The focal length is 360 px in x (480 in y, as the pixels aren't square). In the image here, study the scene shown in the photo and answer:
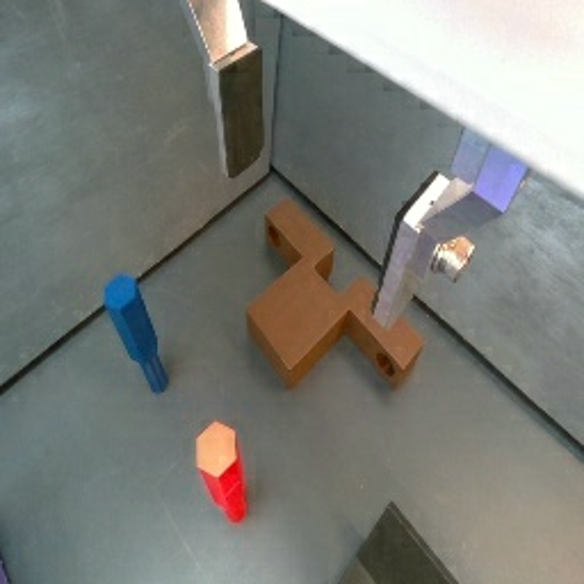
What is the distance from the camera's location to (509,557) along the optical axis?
25.4 centimetres

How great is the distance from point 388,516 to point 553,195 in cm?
24.0

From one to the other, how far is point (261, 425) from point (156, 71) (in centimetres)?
28.1

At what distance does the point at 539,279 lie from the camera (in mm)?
300

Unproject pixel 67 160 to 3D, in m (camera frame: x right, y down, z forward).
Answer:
(-0.198, -0.091, 0.321)

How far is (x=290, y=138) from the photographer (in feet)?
1.402

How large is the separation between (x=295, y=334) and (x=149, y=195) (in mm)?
187

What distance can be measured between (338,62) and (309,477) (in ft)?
1.070

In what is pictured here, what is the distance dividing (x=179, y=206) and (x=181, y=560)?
9.83 inches

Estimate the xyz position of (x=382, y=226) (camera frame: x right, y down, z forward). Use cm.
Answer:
(10.0, -5.2, 37.0)

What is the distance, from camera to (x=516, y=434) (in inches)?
11.64

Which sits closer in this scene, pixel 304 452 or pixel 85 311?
pixel 304 452

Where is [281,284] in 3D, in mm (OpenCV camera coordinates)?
(-3, -7, 328)

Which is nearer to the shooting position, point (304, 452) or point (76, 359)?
point (304, 452)

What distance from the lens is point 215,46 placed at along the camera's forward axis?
5.74 inches

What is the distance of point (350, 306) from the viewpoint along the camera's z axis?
1.040 ft

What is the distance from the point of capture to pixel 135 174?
353 millimetres

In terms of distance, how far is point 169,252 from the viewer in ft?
1.233

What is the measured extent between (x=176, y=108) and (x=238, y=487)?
29.4 centimetres

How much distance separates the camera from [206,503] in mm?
269

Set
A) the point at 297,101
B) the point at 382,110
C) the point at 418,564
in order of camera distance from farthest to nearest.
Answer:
the point at 297,101 > the point at 382,110 > the point at 418,564

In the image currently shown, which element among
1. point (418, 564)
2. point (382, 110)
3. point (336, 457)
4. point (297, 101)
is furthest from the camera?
point (297, 101)

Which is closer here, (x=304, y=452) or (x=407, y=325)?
(x=304, y=452)
